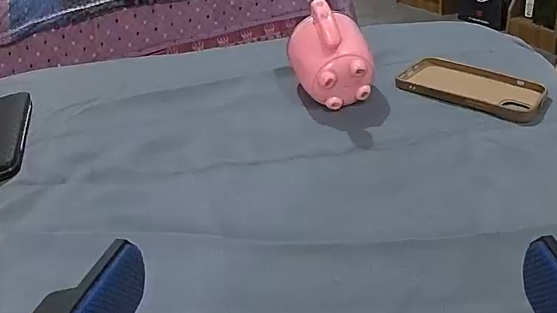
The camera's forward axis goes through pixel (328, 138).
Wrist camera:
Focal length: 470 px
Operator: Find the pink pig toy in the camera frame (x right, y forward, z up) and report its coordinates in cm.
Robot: -0.1, 41.1, 5.6
